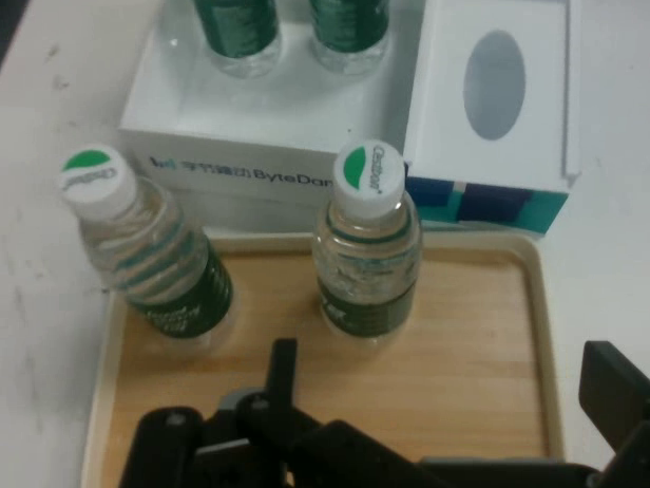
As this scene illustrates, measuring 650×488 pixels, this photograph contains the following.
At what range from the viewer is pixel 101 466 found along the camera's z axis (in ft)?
1.37

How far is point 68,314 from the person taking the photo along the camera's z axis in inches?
18.30

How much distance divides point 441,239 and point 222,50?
0.22m

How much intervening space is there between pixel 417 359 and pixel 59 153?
32.6cm

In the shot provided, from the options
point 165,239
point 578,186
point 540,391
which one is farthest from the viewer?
point 578,186

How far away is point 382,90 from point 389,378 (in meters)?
0.23

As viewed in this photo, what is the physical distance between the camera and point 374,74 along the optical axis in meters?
0.53

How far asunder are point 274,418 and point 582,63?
486mm

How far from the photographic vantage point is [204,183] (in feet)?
1.58

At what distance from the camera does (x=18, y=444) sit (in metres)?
0.43

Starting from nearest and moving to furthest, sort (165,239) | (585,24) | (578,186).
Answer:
(165,239), (578,186), (585,24)

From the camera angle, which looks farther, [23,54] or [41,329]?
[23,54]

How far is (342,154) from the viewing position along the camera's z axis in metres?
0.28

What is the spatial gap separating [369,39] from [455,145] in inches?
5.07

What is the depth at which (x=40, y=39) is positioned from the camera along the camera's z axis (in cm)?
56.7

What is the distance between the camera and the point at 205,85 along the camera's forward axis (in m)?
0.53

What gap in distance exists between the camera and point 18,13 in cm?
61.1

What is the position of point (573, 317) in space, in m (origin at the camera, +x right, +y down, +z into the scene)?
(0.171, 0.051, 0.441)

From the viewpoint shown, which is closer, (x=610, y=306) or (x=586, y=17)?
(x=610, y=306)

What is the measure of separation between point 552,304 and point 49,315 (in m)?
0.36

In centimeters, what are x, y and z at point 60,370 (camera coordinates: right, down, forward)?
(-18.4, 8.8, 44.9)

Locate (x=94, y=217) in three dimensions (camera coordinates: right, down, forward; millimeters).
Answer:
(-105, -12, 295)
